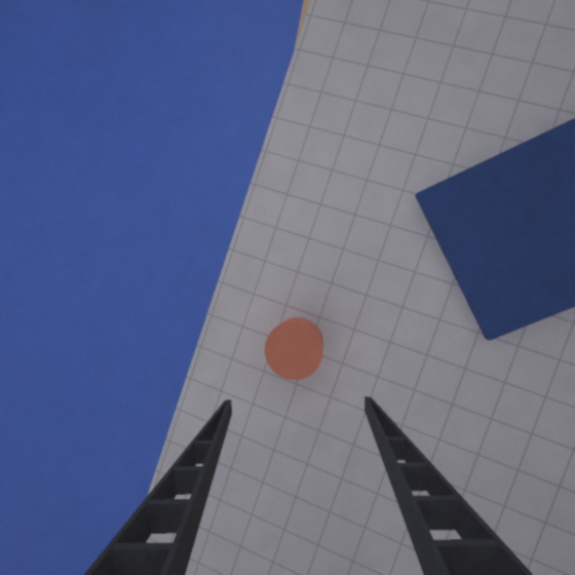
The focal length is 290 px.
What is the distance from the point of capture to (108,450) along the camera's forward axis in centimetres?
106.4

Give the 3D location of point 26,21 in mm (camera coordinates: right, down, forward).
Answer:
(-1001, -1021, 1128)

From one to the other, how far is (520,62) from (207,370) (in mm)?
290

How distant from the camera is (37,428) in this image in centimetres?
110.4

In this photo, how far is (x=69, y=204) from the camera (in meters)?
1.095

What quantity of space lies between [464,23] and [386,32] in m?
0.049

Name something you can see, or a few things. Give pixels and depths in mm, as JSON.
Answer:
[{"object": "tile", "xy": [510, 231], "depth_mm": 182}, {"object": "cylinder", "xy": [295, 348], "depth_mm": 177}]

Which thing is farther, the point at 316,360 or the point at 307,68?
the point at 307,68

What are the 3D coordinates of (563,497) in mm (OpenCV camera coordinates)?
(170, 129, 181)

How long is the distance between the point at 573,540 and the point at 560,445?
58 millimetres

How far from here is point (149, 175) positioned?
105.2cm

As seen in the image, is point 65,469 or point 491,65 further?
point 65,469

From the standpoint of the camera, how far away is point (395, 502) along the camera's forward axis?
0.195m

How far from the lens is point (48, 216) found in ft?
3.630

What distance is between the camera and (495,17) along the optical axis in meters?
0.189

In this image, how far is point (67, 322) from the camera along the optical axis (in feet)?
3.581

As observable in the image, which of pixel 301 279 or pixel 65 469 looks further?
pixel 65 469

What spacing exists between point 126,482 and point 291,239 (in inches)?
49.54
